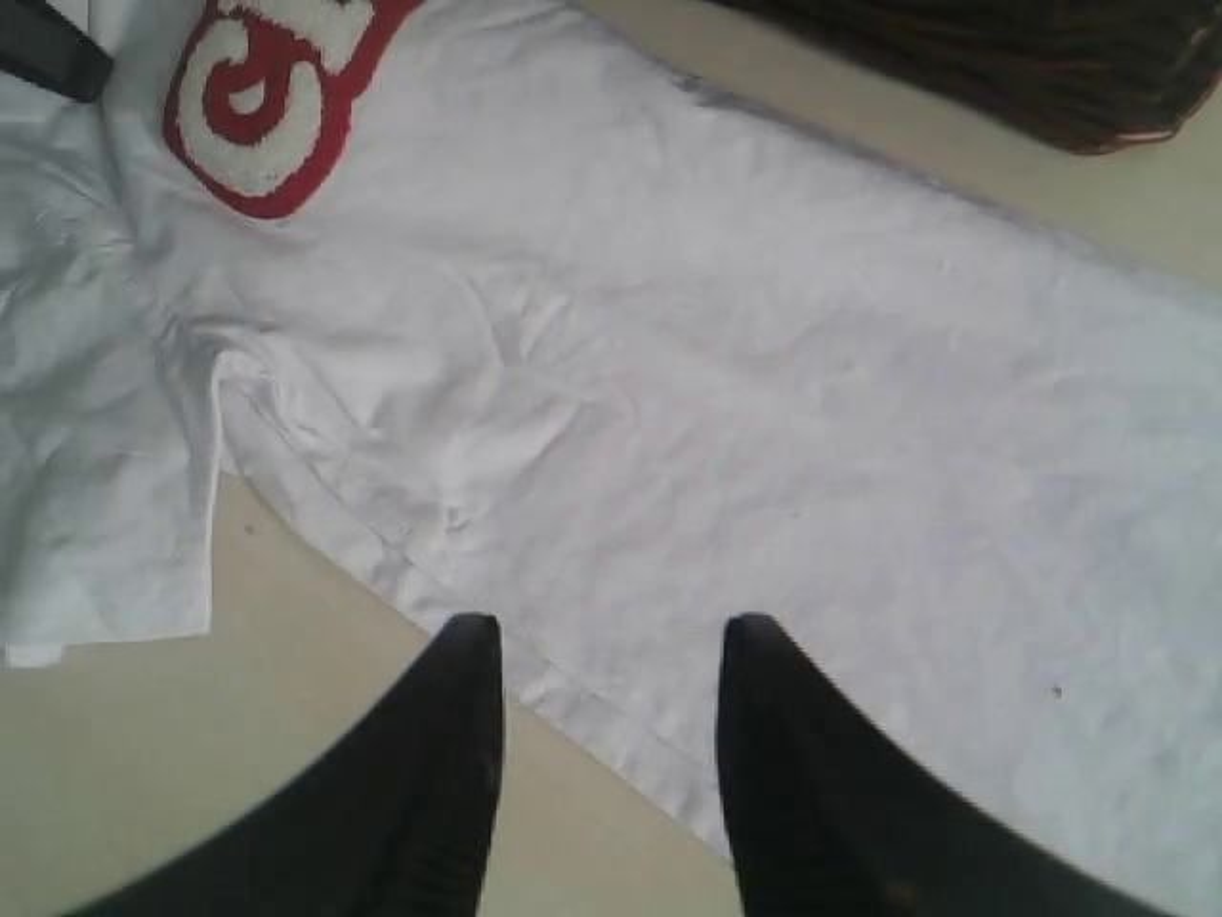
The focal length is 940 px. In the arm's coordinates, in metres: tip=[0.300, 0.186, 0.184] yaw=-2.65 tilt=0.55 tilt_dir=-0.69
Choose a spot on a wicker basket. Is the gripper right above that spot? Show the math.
Wicker basket: at (1093, 75)
Going straight down, the gripper lands at: (738, 606)
Offset right in the image ≈ 0.113 m
Offset up in the image ≈ 0.171 m
Image right, in the arm's axes = (cos(yaw), sin(yaw)) = (cos(-2.65), sin(-2.65)) = (-0.882, -0.472)
Image up, in the arm's axes = (-sin(yaw), cos(yaw)) = (0.472, -0.882)
Move = offset right · image right + offset up · image up = 0.113 · (-0.882, -0.472) + 0.171 · (0.472, -0.882) = (-0.019, -0.204) m
New position = tip + move = (0.300, 0.186) + (-0.019, -0.204) = (0.281, -0.018) m
Length of the move = √((-0.019)² + (-0.204)²) = 0.205 m
Lined up (within 0.02 m)? 0.205 ≥ 0.02, so no
